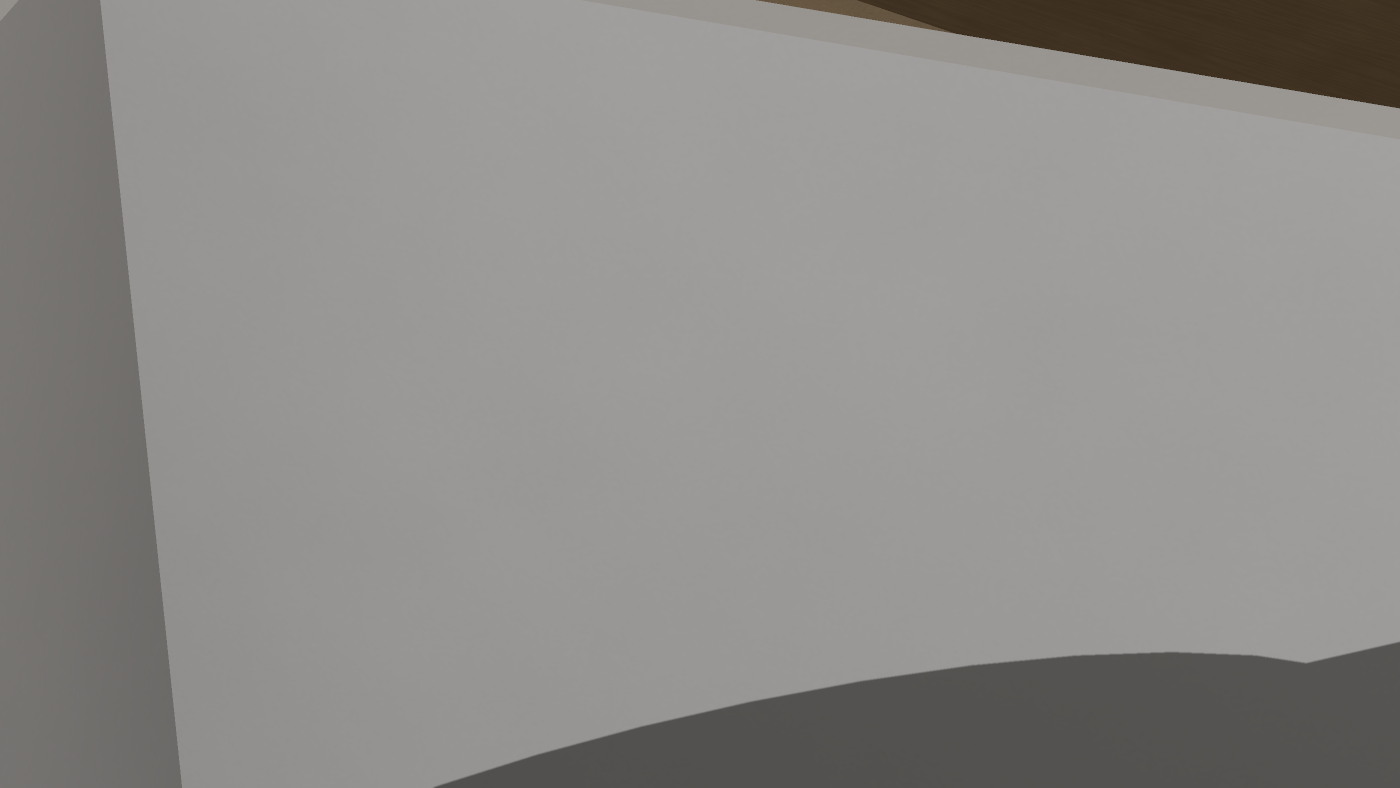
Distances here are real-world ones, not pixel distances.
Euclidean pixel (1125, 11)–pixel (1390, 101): 216 millimeters
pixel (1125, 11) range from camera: 2570 millimeters
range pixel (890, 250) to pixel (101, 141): 91 millimeters
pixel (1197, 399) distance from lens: 368 millimeters
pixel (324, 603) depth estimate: 424 millimeters
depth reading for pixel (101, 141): 386 millimeters
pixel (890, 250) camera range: 368 millimeters
